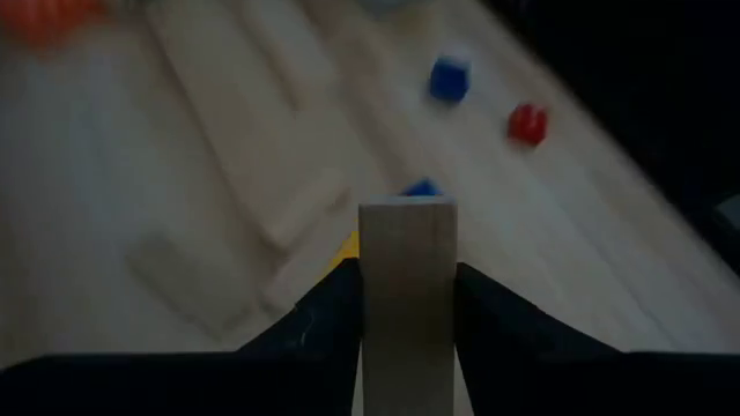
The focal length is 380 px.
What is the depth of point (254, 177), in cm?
27.8
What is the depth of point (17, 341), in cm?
19.7
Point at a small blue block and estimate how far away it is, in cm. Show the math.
Position in the image: (451, 71)
Edge pixels: (431, 74), (469, 87)
Span in pixels = sqrt((469 - 431)^2 + (87 - 74)^2) = 40 px
Actual span ≈ 3.8 cm
Distance from the camera = focal length * actual span / span in pixels = 380 * 3.8 / 40 = 36.1 cm
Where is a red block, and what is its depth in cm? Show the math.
Position in the image: (527, 119)
Edge pixels: (508, 122), (546, 126)
Span in pixels = sqrt((546 - 508)^2 + (126 - 122)^2) = 38 px
Actual span ≈ 3.6 cm
Distance from the camera = focal length * actual span / span in pixels = 380 * 3.6 / 38 = 36.0 cm
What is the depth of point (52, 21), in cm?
28.7
